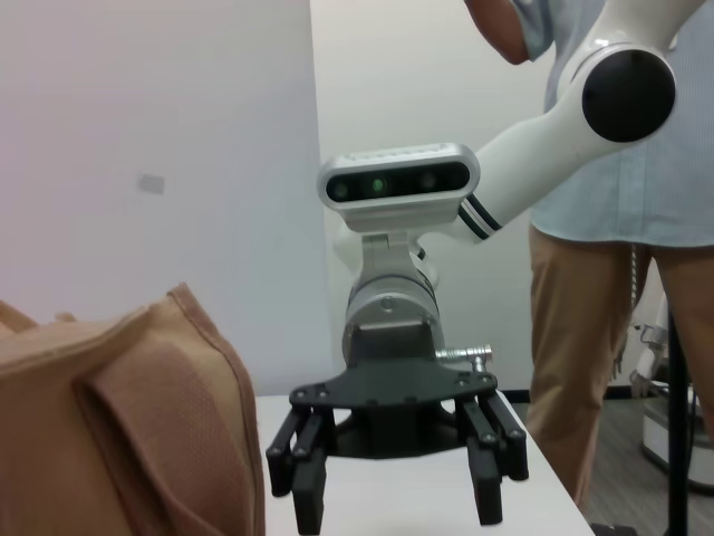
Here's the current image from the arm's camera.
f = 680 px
- closest to lens, the surface at 413,96 or the person at 625,258: the person at 625,258
- the surface at 243,38 depth from viewpoint: 0.615 m
- depth to the surface at 306,219: 0.638 m
- further back: the surface at 183,168 or the surface at 504,280: the surface at 504,280
- camera range to the surface at 51,114: 0.631 m
- camera depth of the surface at 141,204: 0.650 m
